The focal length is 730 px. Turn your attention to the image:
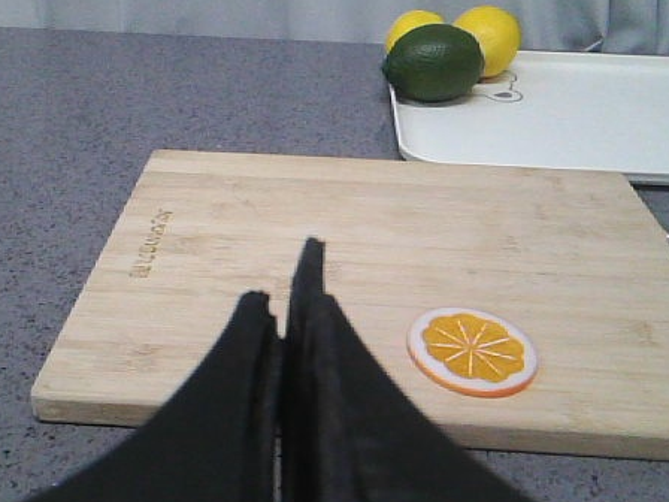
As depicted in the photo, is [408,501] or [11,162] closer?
[408,501]

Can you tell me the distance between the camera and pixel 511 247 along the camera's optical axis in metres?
0.433

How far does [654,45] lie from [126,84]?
56.5cm

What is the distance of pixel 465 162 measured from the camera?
55.5 centimetres

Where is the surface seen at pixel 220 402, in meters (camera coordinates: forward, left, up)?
(0.085, 0.013, -0.017)

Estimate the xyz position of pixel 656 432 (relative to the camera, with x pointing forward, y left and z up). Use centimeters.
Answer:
(32.3, -13.3, -7.4)

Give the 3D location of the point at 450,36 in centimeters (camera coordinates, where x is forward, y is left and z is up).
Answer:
(61.6, -9.9, 18.2)

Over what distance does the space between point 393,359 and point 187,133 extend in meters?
0.308

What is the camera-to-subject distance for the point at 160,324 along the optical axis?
0.357m

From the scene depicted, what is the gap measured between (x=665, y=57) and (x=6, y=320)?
28.40 inches

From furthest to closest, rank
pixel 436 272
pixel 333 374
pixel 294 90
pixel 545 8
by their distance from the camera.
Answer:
pixel 545 8 → pixel 294 90 → pixel 436 272 → pixel 333 374

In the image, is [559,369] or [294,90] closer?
[559,369]

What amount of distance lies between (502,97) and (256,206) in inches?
12.36

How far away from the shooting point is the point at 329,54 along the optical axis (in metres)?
0.760

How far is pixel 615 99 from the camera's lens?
674mm

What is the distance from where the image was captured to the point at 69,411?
0.320 metres

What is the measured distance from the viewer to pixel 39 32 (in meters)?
0.781

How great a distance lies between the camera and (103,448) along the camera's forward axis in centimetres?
31.4

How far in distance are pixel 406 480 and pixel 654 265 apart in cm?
39.5

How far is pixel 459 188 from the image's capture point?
0.489 m

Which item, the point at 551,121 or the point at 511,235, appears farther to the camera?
the point at 551,121

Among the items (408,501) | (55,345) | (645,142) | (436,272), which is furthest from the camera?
(645,142)

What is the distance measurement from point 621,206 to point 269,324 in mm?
416
